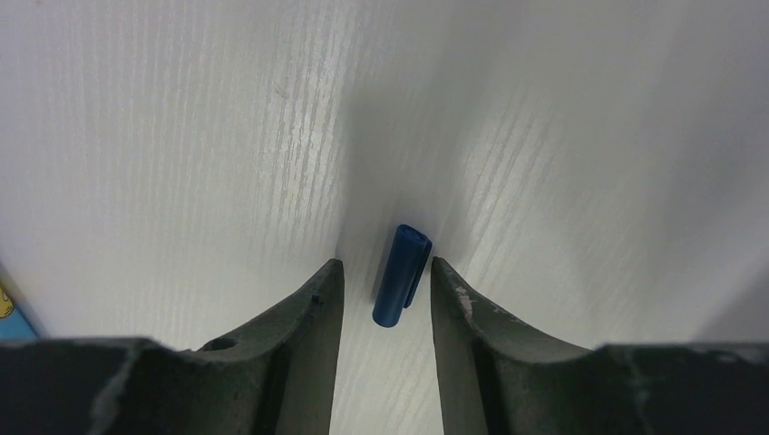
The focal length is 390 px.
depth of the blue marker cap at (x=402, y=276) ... 14 centimeters.
